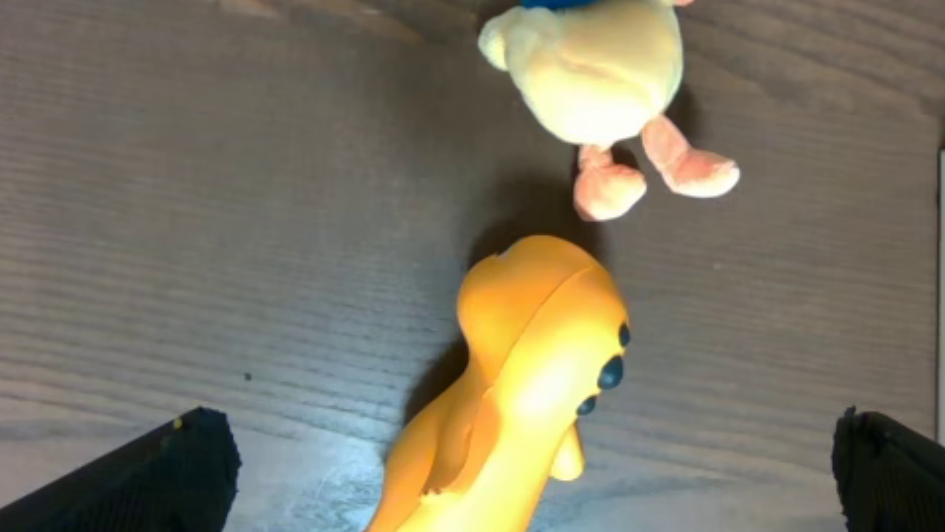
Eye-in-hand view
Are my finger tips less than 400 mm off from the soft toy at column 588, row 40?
Yes.
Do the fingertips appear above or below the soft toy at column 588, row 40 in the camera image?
Below.
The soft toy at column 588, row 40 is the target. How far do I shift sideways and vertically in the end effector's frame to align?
Right by 22 mm; up by 28 mm.
